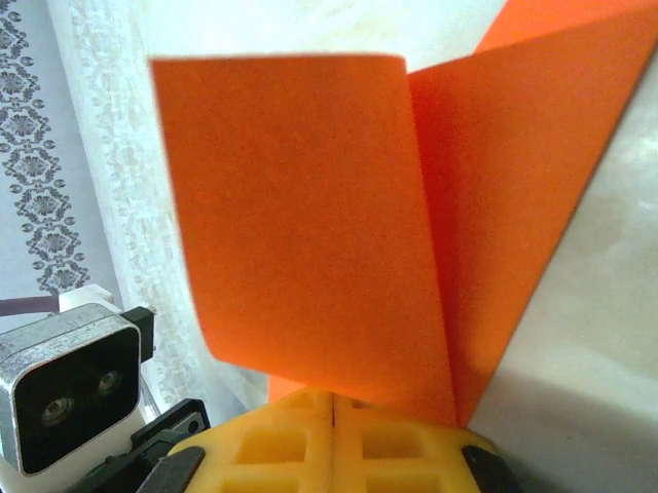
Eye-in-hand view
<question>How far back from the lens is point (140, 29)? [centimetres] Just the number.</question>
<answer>18.2</answer>
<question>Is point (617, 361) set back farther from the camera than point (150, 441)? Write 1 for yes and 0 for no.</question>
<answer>0</answer>
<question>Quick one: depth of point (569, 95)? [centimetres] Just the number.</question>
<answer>4.2</answer>
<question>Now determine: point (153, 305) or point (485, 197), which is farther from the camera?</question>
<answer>point (153, 305)</answer>
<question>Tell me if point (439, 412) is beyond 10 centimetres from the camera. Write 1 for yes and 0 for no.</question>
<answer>0</answer>
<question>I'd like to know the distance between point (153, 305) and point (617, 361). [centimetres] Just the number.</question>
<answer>36.2</answer>
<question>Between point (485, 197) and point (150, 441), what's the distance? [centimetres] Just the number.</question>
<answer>17.8</answer>
